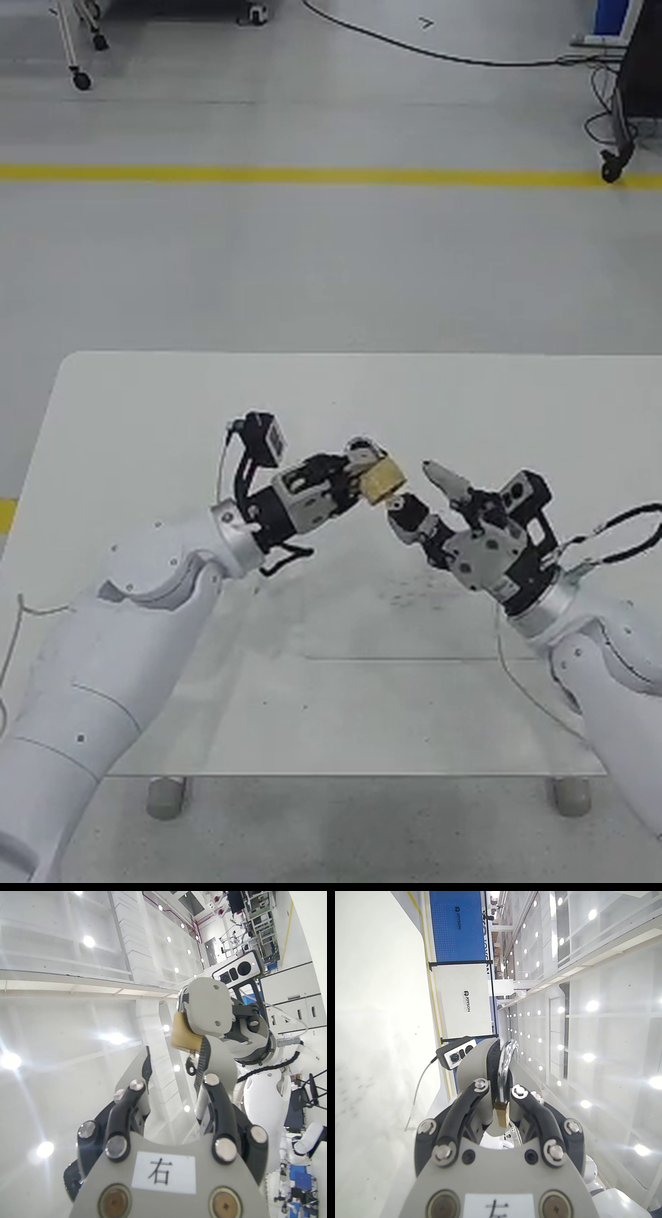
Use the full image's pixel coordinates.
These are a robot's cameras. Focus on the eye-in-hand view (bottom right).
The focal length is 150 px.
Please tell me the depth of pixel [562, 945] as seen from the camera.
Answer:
7.01 m.
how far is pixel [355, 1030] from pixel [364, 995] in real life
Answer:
0.06 m.
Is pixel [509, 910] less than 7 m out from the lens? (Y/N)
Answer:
N.
